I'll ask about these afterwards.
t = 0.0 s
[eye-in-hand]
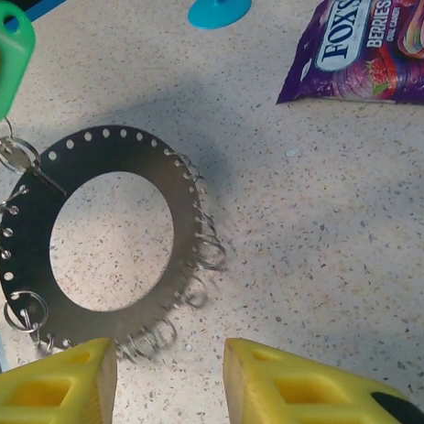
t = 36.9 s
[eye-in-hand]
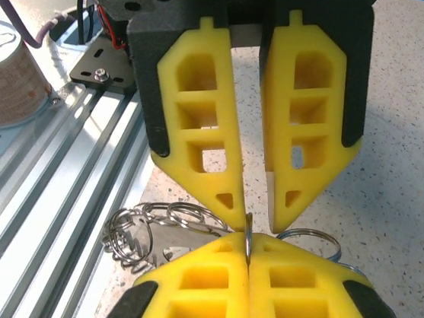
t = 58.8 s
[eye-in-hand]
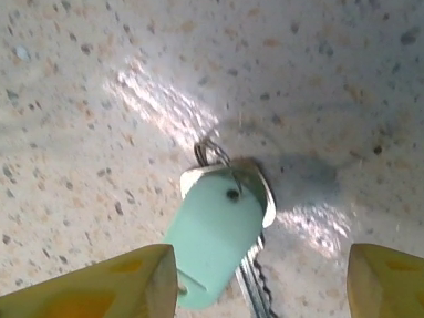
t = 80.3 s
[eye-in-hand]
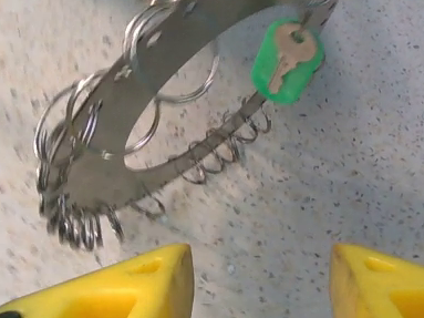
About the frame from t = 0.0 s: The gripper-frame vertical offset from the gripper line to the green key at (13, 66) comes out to 0.066 meters up.
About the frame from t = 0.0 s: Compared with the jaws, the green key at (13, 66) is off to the left.
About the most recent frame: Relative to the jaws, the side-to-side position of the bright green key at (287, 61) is 0.010 meters right.
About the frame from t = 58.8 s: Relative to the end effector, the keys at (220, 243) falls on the left.
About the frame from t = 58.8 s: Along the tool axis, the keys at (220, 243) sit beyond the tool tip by 0.019 meters.
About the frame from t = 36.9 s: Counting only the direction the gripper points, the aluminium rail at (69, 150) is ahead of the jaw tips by 0.165 meters.
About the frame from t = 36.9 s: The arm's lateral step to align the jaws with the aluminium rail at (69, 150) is 0.160 meters left.
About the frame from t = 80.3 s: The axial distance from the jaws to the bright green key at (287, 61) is 0.078 meters.
